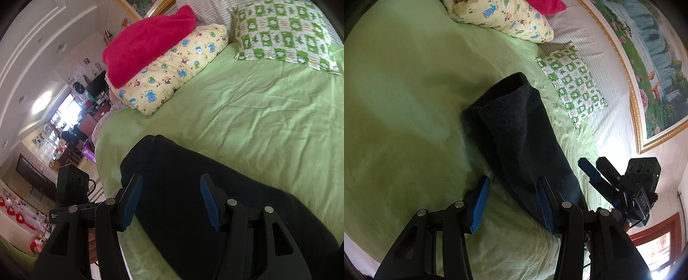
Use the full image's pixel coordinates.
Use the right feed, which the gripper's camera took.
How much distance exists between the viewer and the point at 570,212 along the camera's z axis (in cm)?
6.7

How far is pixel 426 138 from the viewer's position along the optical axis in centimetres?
8.2

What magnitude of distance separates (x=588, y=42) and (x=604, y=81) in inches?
7.76

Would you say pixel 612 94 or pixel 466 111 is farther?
pixel 612 94

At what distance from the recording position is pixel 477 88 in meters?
0.14

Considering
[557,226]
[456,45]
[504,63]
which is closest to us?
[557,226]

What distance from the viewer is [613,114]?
0.54m

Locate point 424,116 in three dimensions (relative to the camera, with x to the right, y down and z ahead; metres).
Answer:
(-0.068, -0.022, 0.084)

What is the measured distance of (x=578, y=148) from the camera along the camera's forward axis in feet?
1.73

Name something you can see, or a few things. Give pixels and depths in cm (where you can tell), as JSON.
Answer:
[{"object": "framed painting", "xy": [645, 65]}, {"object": "green checked pillow", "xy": [574, 84], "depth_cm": 45.9}, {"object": "green bed sheet", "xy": [409, 107], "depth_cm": 7.3}]

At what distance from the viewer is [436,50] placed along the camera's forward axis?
98 millimetres

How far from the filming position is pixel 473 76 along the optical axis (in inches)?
5.56

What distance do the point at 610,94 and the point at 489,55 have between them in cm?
60.5

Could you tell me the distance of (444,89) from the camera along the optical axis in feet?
0.34

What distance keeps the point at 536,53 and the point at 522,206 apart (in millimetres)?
536

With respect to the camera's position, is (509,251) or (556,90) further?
(556,90)

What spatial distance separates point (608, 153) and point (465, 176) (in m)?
0.88

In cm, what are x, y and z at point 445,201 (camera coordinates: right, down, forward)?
(-4.9, 4.1, 8.1)
